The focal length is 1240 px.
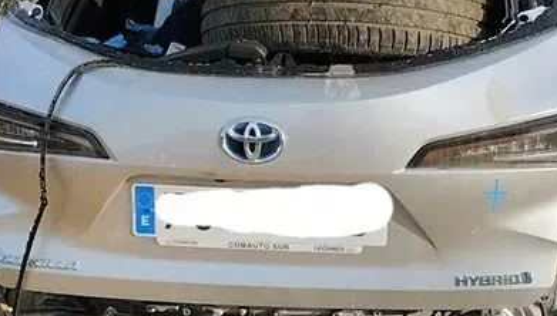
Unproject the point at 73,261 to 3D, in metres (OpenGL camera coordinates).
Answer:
(-0.45, -0.23, -2.77)

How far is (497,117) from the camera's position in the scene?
8.37 ft

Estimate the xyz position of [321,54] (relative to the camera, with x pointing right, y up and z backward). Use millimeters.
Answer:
(102, 246, -2947)

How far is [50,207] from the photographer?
2.77 meters

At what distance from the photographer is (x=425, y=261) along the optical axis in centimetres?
265

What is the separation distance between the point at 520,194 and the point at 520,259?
5.7 inches

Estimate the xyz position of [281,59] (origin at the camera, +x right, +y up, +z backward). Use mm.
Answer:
(7, 233, -2918)

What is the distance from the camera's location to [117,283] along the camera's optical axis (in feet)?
9.04

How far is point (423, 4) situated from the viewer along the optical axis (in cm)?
291

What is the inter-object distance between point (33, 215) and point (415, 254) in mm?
852

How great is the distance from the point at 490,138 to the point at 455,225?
0.66 feet

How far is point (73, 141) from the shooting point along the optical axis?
8.83 ft

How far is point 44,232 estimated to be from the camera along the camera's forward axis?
2792 mm

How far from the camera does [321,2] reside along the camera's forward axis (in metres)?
2.90

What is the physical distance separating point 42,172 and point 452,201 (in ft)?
2.93

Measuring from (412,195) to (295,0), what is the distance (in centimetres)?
61

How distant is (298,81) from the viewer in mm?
2642

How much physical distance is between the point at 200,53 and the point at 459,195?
71cm
